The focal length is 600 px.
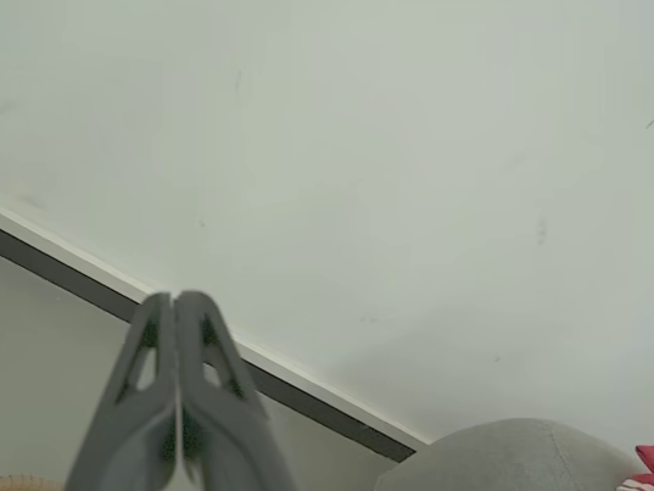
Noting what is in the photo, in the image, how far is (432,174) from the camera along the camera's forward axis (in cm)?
76.2

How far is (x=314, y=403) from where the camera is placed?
3.109 feet

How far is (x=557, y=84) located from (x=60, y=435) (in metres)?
0.666

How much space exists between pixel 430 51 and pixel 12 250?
1.824 ft

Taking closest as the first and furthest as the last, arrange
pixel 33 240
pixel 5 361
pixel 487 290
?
1. pixel 5 361
2. pixel 33 240
3. pixel 487 290

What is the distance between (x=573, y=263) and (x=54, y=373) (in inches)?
26.60

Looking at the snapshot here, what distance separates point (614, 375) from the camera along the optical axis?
3.273 feet

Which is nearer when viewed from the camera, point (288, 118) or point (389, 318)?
point (288, 118)

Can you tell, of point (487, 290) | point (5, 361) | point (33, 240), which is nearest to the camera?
point (5, 361)

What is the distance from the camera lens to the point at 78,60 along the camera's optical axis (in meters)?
0.608

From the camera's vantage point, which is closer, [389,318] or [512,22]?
[512,22]

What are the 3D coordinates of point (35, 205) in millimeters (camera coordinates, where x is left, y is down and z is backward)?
(362, -53, -692)

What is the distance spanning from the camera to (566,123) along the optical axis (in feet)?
2.462

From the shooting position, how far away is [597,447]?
2.246 feet

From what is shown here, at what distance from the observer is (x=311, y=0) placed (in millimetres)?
625

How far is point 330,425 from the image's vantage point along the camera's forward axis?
0.975 meters

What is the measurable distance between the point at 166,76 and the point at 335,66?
18.3 centimetres

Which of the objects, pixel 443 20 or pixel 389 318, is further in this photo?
pixel 389 318

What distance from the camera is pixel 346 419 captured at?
975 millimetres

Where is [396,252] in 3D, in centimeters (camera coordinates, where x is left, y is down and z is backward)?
(-8.6, 1.0, -81.7)

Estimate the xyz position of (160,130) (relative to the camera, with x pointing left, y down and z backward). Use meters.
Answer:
(0.189, -0.134, -0.669)

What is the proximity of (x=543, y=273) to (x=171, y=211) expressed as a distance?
0.494 m

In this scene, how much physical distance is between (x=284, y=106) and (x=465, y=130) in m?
0.208
